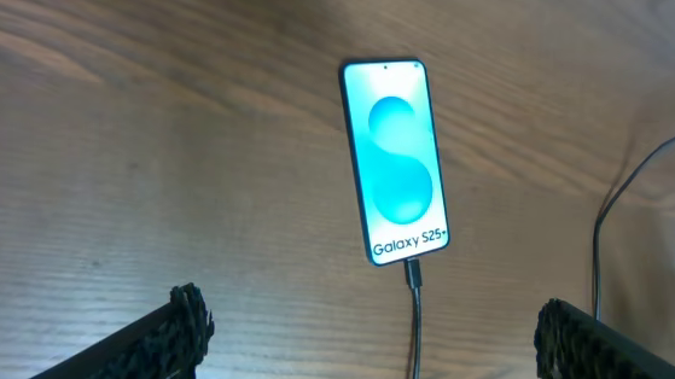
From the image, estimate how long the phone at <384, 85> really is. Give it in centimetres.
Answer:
15.6 centimetres.
